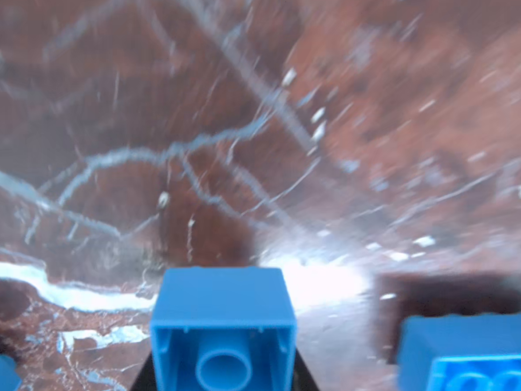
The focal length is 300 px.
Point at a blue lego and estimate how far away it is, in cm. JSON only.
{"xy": [224, 325], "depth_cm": 6.4}
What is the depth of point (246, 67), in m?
0.097
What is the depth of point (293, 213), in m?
0.111
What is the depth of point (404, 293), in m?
0.123
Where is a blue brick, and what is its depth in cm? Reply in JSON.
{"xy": [517, 369], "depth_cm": 10.8}
